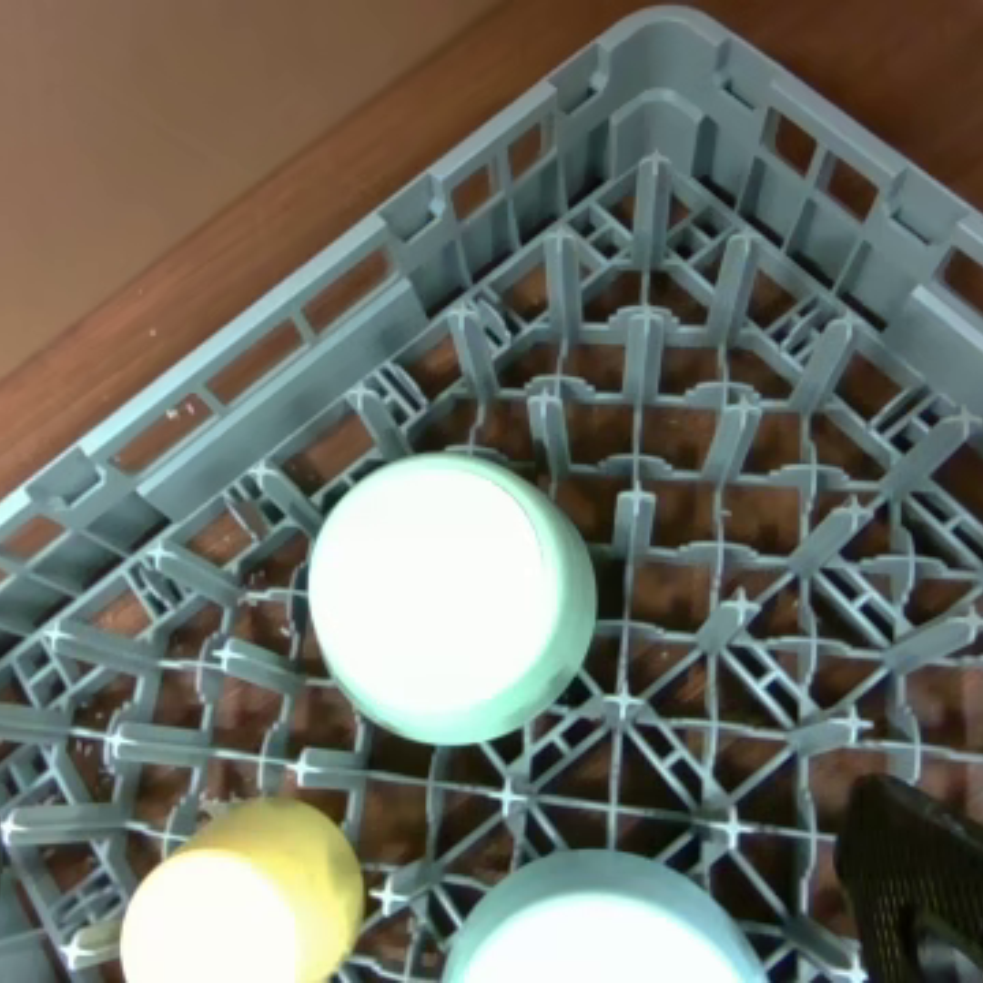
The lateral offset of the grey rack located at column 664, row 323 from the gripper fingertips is 11.1 cm to the right.
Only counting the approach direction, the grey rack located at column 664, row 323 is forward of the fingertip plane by 33.0 cm.
